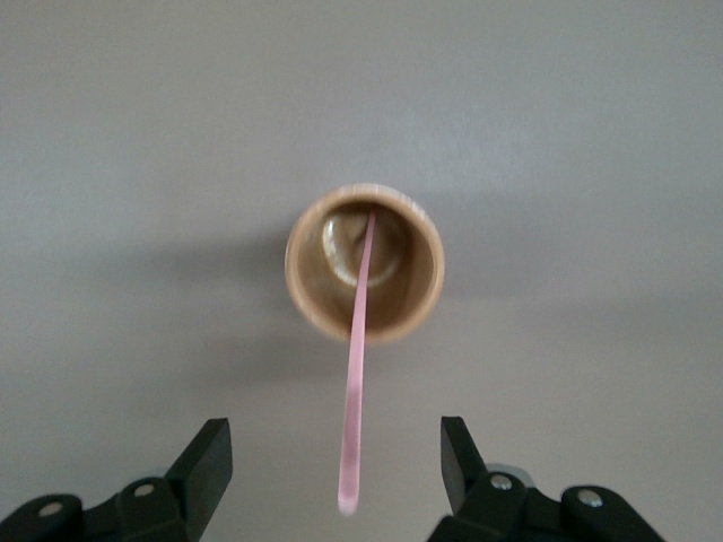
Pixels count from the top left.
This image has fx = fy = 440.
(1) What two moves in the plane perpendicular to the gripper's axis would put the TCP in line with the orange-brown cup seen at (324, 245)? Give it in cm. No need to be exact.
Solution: Left: 2 cm, then up: 6 cm
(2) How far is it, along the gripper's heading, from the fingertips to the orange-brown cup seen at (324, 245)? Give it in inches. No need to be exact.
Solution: 7 in
